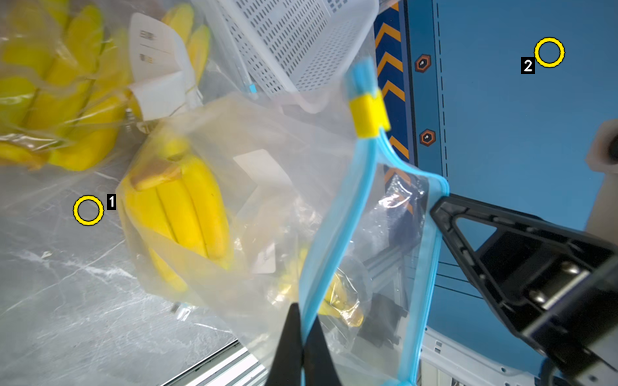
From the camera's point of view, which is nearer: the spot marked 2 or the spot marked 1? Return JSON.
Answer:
{"value": "spot marked 1"}
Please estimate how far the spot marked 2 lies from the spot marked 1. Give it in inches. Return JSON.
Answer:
{"value_in": 33.0}
